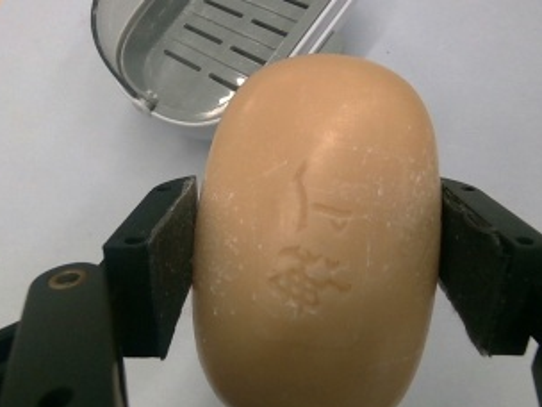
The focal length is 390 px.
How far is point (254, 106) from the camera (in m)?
0.089
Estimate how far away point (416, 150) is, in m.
0.086
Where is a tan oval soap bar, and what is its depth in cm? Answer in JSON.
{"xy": [316, 227], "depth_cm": 7.7}
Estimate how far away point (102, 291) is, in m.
0.069
